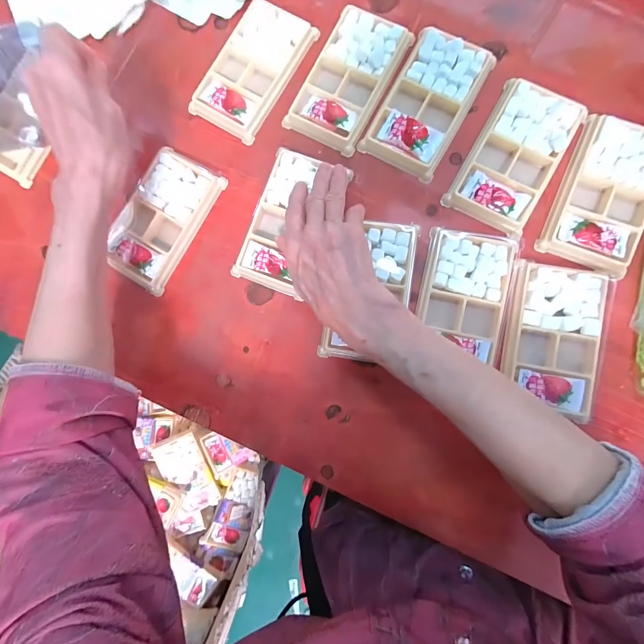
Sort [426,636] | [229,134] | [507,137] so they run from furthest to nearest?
1. [229,134]
2. [507,137]
3. [426,636]

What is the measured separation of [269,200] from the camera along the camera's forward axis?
31.6 cm

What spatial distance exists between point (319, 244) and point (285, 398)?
15.2 cm

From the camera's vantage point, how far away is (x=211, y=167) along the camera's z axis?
333 mm

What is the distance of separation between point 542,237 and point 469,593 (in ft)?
1.11

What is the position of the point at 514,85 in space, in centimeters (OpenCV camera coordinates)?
(18.2, -22.2, 30.1)

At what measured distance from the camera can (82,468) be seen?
21.2cm

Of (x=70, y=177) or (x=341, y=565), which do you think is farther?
(x=341, y=565)

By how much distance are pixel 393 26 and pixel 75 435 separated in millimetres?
446

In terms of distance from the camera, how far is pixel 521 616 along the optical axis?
286 mm

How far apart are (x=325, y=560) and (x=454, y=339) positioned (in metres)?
0.30

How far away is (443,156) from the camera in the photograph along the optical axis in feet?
1.03

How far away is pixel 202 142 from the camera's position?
13.40 inches

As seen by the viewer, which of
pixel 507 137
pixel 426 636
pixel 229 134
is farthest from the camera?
pixel 229 134

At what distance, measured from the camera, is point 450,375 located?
0.22 metres

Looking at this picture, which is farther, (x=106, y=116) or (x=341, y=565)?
(x=341, y=565)

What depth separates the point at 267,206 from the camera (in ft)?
1.04

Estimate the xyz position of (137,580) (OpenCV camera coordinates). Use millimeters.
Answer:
(-118, 165, 204)

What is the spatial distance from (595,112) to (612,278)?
161 mm

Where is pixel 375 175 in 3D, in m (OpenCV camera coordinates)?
(0.053, -0.146, 0.319)

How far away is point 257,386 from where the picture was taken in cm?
31.5

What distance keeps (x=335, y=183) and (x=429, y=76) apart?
145 millimetres

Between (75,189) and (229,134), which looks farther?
(229,134)
